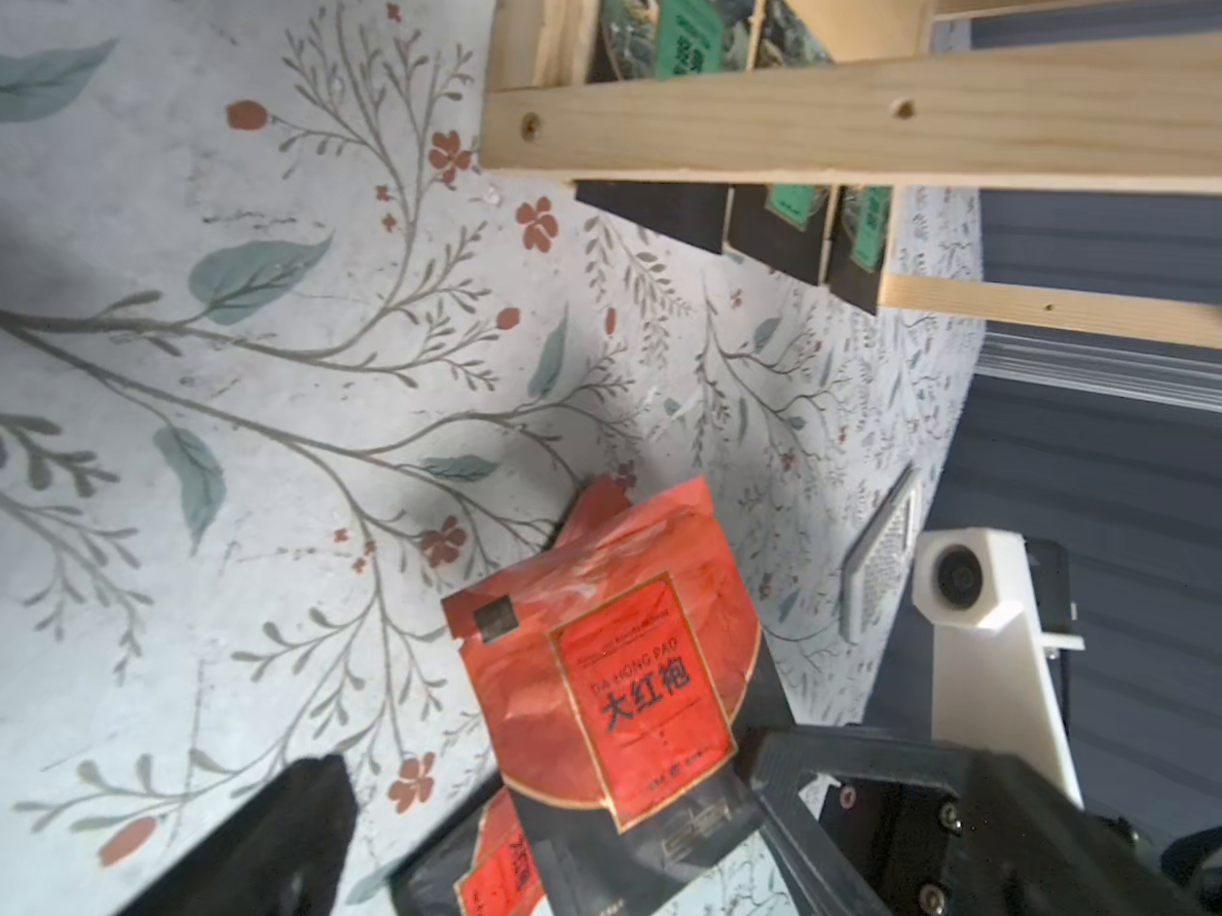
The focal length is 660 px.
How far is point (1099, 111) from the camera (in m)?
0.100
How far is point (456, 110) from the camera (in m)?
0.175
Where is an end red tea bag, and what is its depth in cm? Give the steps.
Pixel: (614, 654)
Edges: (499, 764), (771, 664)
Apparent size = √((771 − 499)² + (764 − 664)²) = 290 px
Actual size ≈ 8.2 cm
Distance = focal length × actual size ÷ apparent size = 660 × 8.2 ÷ 290 = 18.7 cm
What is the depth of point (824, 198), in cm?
30.2
